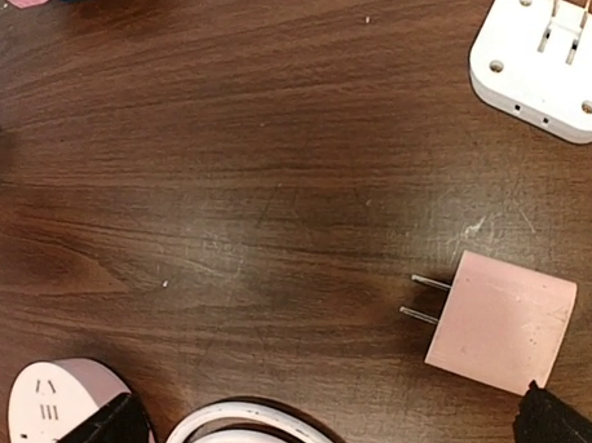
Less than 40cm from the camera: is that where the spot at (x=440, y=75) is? Yes.
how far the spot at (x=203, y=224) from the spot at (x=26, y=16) Around 30.8cm.
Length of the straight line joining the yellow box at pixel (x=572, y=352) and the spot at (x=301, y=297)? No yellow box in view, so I can't say.
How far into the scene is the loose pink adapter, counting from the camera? Around 12.8cm.
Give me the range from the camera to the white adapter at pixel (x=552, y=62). Around 14.2cm.
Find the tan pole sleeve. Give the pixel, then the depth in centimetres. I don't see any tan pole sleeve in this image.
